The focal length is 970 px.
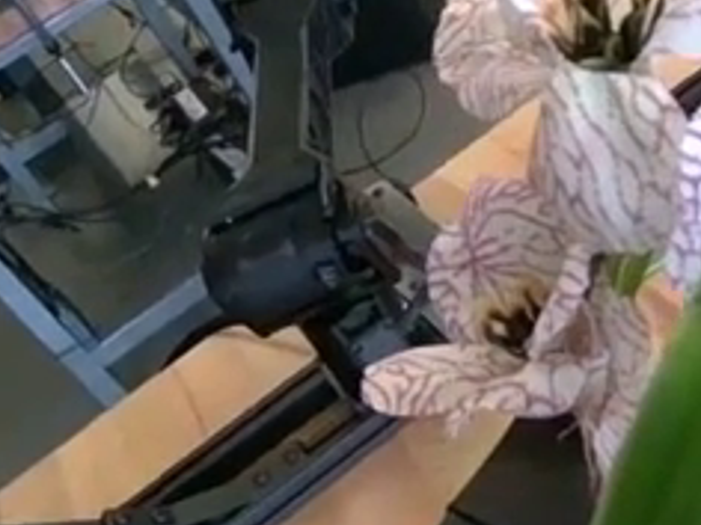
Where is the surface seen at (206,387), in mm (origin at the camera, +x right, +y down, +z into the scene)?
(-91, 81, 648)

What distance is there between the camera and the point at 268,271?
47.1 cm

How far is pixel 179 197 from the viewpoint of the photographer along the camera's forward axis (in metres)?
2.238

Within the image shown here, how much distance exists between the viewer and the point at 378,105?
254.9 centimetres

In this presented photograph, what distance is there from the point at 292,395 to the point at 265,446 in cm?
3.5

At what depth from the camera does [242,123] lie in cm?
214.9

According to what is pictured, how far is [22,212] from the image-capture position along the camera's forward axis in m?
2.422

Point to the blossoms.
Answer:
[565, 99]

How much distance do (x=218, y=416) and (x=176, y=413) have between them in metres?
0.036

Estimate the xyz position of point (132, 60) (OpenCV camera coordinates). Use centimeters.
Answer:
(-52.7, -50.1, 248.7)

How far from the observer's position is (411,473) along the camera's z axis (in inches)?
20.62

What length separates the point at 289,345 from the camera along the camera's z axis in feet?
2.101

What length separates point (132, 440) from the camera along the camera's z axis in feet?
2.122
